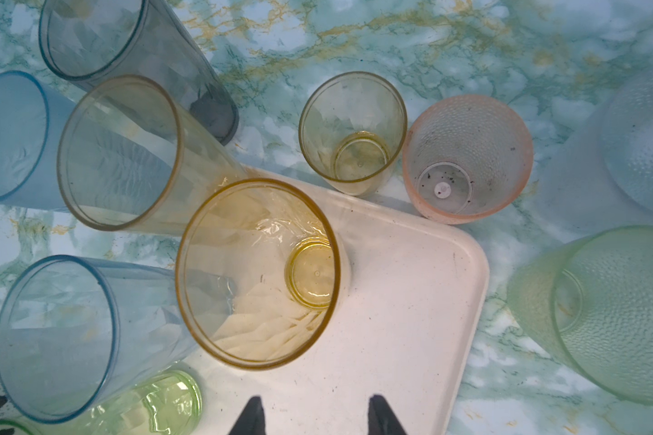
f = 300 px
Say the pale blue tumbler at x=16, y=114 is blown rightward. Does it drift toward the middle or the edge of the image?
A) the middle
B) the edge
A
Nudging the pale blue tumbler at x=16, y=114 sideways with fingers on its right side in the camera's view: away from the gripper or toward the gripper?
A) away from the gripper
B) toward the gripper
A
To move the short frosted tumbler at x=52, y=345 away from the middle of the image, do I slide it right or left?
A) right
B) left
B
